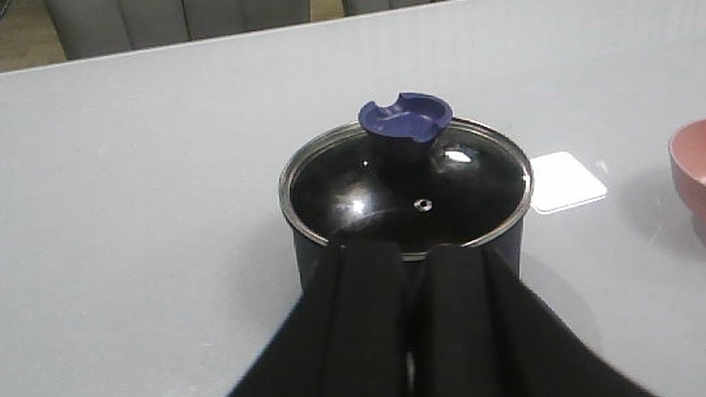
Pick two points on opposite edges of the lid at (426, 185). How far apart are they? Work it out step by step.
Actual span ≈ 16.7 cm
Edges: (281, 205), (530, 171)
Span in the image = sqrt((530 - 281)^2 + (205 - 171)^2) = 251 px
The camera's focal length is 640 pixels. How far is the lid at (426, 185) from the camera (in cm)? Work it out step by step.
Distance = focal length * actual span / span in the image = 640 * 16.7 / 251 = 42.6 cm
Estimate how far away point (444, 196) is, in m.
0.40
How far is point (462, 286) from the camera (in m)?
0.10
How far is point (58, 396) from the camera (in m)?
0.39
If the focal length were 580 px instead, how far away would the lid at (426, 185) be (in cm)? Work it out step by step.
Distance = focal length * actual span / span in the image = 580 * 16.7 / 251 = 38.6 cm
